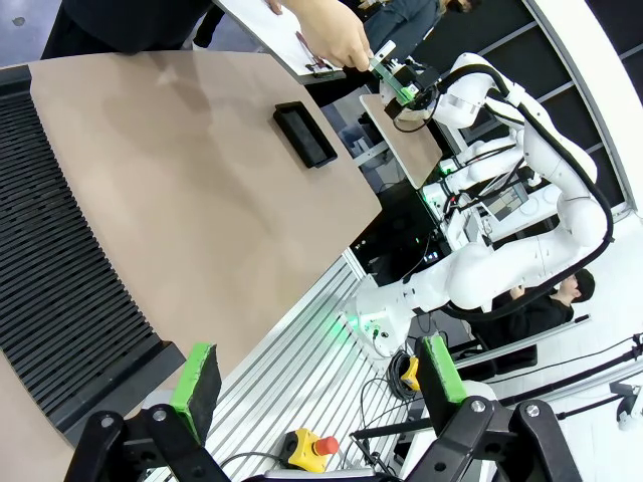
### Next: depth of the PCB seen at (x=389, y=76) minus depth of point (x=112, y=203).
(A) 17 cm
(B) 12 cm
(A)

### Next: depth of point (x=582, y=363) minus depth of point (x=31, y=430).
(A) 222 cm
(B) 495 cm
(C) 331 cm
(A)

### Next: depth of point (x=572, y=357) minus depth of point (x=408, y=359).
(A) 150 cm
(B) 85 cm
(A)

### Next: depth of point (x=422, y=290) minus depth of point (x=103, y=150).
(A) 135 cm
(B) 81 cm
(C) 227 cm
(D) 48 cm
(D)

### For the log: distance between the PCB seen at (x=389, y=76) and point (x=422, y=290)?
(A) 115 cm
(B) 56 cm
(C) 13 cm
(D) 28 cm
(B)

